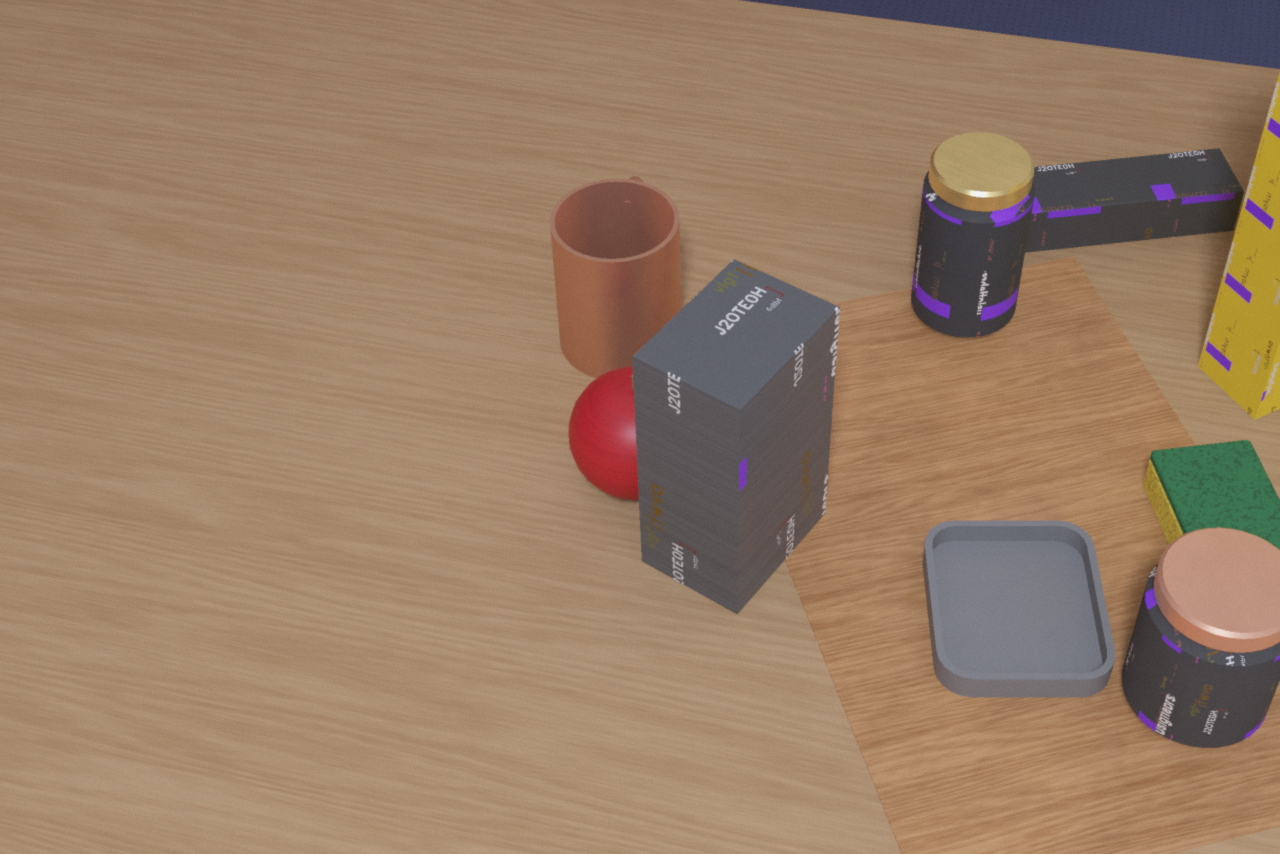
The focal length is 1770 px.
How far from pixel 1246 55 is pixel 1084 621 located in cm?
187.6

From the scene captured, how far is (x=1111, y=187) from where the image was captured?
1186 millimetres

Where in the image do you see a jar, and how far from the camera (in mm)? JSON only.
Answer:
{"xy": [1207, 639], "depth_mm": 861}

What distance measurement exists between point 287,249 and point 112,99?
0.787ft

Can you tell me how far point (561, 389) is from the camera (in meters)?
1.120

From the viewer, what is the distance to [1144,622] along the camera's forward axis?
0.896 metres

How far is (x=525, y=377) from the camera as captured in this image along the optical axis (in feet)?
3.703

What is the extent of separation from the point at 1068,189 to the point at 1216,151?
0.113m

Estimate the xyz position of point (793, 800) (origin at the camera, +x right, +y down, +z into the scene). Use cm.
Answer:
(7.9, 19.2, 91.0)

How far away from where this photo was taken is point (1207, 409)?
3.581ft

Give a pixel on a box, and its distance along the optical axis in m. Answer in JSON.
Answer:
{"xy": [734, 432], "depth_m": 0.887}

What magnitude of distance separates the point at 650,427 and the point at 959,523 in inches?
7.97

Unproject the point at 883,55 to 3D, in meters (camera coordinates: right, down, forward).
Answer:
(0.187, -0.285, 1.359)

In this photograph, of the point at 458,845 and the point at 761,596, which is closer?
the point at 458,845

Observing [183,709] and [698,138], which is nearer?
[183,709]

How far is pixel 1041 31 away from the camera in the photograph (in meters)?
2.670

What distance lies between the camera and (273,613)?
1004mm

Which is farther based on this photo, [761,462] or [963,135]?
[963,135]

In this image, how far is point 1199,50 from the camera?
2.624 m
